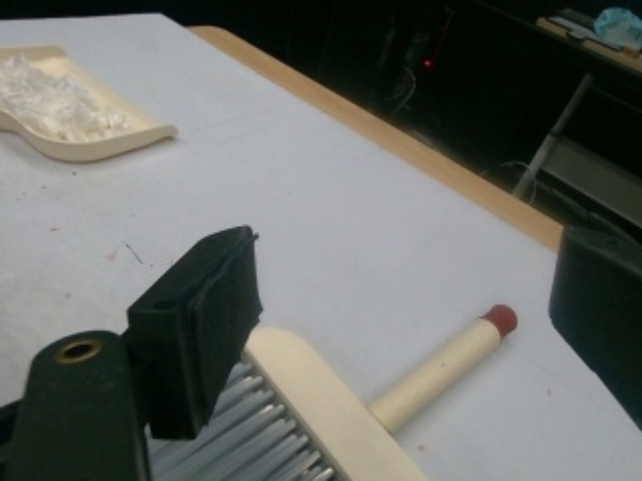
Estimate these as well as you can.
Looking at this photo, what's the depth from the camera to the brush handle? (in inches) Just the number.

10.9

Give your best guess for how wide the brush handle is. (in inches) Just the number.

0.8

